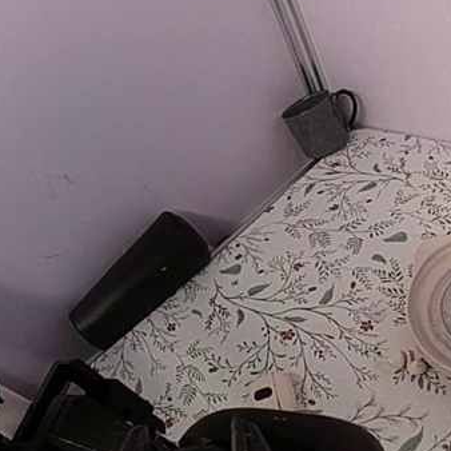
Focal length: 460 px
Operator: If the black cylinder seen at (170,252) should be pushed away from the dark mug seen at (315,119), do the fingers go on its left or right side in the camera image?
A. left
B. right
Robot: B.
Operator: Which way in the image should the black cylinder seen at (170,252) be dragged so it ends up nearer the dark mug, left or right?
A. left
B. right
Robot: B.
